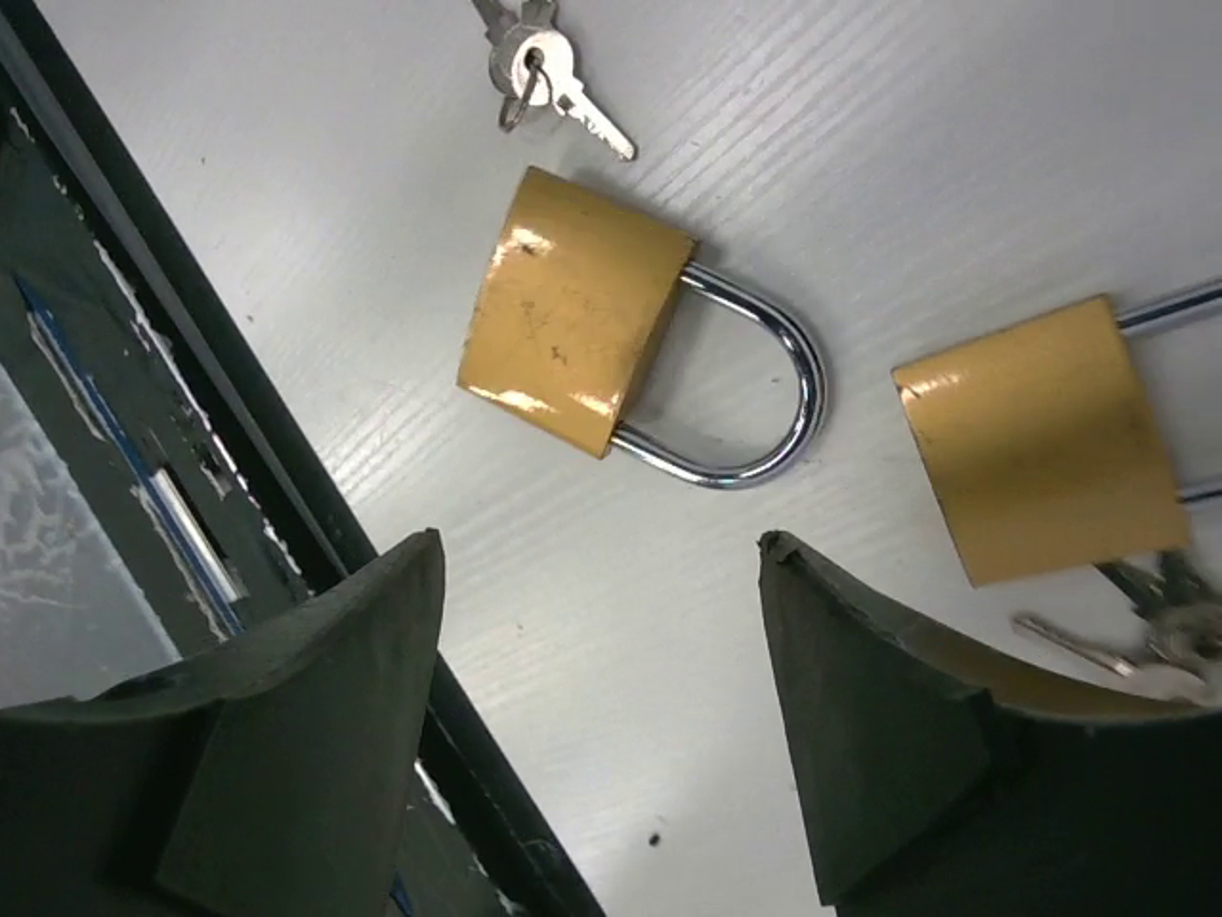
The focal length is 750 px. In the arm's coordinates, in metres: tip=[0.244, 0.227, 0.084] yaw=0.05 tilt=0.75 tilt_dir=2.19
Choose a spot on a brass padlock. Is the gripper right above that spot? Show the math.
Brass padlock: pixel (587, 272)
Where the gripper would land: (719, 455)
Offset right in the image ≈ -0.031 m
Offset up in the image ≈ 0.051 m
Image right, in the arm's axes = (cos(yaw), sin(yaw)) = (cos(0.05), sin(0.05)) = (0.999, 0.050)
Image up, in the arm's axes = (-sin(yaw), cos(yaw)) = (-0.050, 0.999)
Move = offset right × image right + offset up × image up = -0.031 × (0.999, 0.050) + 0.051 × (-0.050, 0.999) = (-0.034, 0.049) m
Target = tip + move = (0.244, 0.227) + (-0.034, 0.049) = (0.210, 0.276) m
Length of the move = √((-0.034)² + 0.049²) = 0.060 m
Lined up (within 0.02 m)? 0.060 ≥ 0.02, so no
